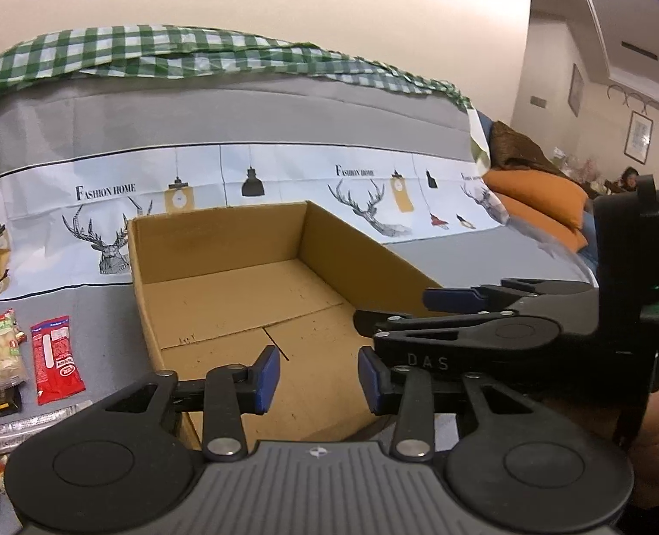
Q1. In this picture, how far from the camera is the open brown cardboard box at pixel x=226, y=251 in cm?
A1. The open brown cardboard box at pixel x=226, y=251 appears at a camera distance of 45.5 centimetres.

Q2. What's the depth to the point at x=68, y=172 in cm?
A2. The point at x=68, y=172 appears at a camera distance of 43.4 centimetres.

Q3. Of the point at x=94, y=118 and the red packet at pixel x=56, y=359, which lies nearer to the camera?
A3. Comparing how far the point at x=94, y=118 and the red packet at pixel x=56, y=359 are from the camera, the nearer is the red packet at pixel x=56, y=359.

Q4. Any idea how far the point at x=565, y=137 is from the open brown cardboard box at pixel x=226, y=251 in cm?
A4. From the point at x=565, y=137 to the open brown cardboard box at pixel x=226, y=251 it is 352.6 centimetres.

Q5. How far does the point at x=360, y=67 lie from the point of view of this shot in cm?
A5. The distance from the camera to the point at x=360, y=67 comes out to 78.9 centimetres.

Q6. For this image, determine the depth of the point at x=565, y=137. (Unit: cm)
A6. The depth of the point at x=565, y=137 is 244.7 centimetres.

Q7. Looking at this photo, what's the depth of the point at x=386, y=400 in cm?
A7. The distance from the camera to the point at x=386, y=400 is 9.5 centimetres.

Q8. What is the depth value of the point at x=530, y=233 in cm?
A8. The picture puts the point at x=530, y=233 at a depth of 103.4 centimetres.

